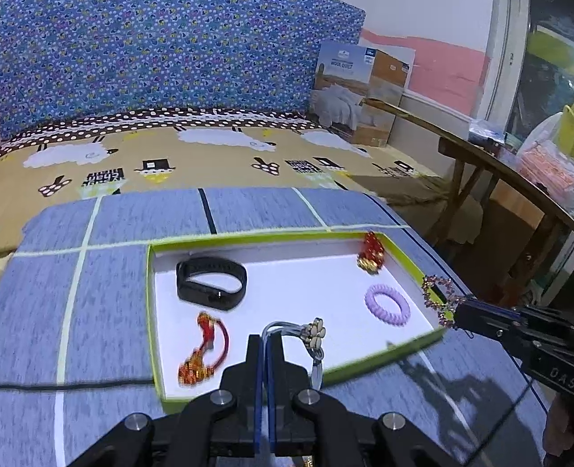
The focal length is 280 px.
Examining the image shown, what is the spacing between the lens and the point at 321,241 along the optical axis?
0.31 metres

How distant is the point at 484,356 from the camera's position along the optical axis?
23.9 cm

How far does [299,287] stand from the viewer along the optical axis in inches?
10.66

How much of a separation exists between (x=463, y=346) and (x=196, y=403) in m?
0.30

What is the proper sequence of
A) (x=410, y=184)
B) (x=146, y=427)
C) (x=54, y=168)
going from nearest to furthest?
(x=146, y=427), (x=54, y=168), (x=410, y=184)

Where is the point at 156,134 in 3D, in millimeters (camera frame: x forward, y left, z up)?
(863, 456, 370)

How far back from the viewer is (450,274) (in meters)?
0.36

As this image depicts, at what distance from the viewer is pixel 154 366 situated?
13.9 centimetres

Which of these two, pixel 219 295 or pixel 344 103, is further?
pixel 344 103

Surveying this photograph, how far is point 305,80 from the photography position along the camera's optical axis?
1412 mm

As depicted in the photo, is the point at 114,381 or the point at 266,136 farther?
the point at 266,136

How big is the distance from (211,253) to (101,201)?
217mm

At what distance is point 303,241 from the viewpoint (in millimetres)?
303

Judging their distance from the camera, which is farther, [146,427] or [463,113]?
[463,113]

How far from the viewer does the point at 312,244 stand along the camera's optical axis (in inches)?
12.19

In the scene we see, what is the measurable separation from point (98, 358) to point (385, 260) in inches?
13.06

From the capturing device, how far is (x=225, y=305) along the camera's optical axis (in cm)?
22.2

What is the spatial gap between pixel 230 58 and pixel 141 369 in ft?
4.63

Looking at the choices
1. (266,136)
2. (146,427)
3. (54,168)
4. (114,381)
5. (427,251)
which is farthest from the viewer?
(266,136)

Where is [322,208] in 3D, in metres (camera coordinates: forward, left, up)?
(0.431, -0.056, 0.040)

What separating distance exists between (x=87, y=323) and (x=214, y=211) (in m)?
0.22

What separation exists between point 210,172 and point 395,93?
1133 millimetres

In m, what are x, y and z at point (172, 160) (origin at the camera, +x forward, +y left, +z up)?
(0.680, 0.302, 0.206)
